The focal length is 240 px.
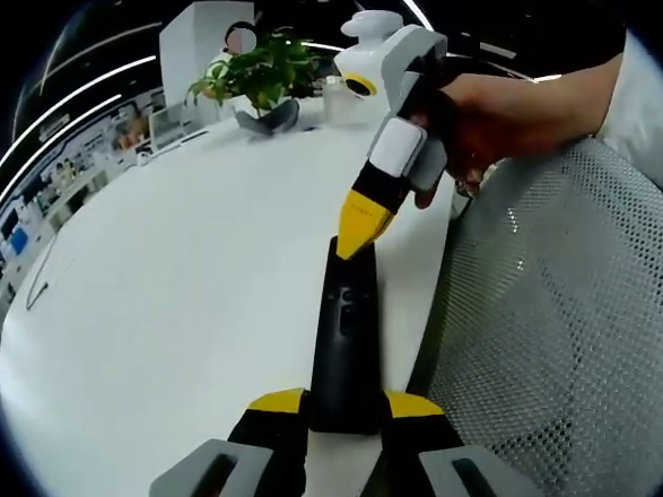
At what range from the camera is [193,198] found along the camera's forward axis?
32.8 centimetres

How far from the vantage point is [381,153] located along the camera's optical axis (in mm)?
124

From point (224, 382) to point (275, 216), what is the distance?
0.183 meters

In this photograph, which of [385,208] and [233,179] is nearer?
[385,208]

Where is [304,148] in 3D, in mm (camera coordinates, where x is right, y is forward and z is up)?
(-55, 443, 199)

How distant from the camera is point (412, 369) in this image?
13.1 cm

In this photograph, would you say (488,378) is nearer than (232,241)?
Yes

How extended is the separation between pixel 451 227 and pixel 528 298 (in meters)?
0.138

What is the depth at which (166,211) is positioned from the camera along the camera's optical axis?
0.311 meters

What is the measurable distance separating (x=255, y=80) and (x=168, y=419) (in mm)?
709

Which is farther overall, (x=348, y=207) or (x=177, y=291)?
(x=177, y=291)

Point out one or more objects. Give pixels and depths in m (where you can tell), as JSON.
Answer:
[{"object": "white table", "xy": [177, 297], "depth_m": 0.181}, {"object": "pale jar", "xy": [336, 95], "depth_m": 0.505}, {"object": "black remote control", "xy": [347, 320], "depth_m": 0.137}, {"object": "thin cable", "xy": [37, 293]}, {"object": "potted plant", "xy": [262, 71]}, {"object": "grey mesh chair", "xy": [561, 320]}]

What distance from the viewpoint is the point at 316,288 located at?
18.1cm

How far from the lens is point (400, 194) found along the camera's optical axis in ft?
0.450

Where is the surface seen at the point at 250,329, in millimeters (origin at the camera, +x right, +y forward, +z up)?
(-59, 156, -56)

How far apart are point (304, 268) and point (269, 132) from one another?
47.7 centimetres

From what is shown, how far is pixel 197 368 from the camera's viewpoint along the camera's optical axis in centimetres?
13.2

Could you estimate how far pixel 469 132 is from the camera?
0.126 metres
